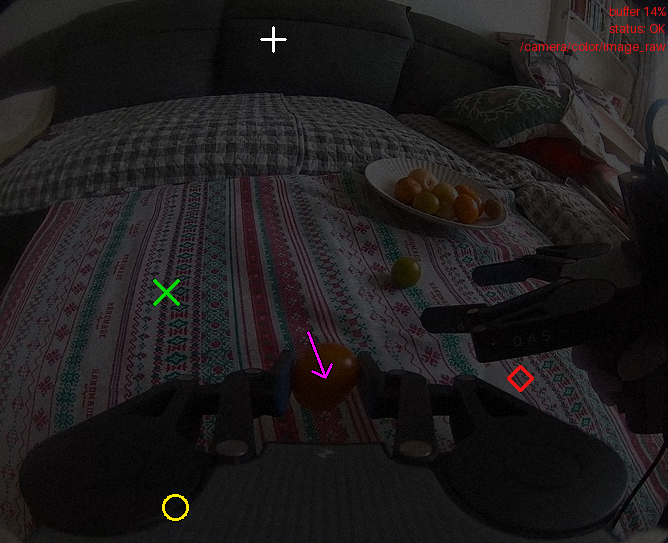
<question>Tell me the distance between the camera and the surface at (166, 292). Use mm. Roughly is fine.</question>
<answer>247 millimetres</answer>
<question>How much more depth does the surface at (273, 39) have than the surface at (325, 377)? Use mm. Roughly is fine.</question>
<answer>562 millimetres</answer>
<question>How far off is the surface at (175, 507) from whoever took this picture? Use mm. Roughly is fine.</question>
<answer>40 millimetres</answer>
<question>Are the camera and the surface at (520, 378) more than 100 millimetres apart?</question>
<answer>yes</answer>
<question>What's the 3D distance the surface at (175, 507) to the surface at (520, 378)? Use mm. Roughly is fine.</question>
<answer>269 millimetres</answer>
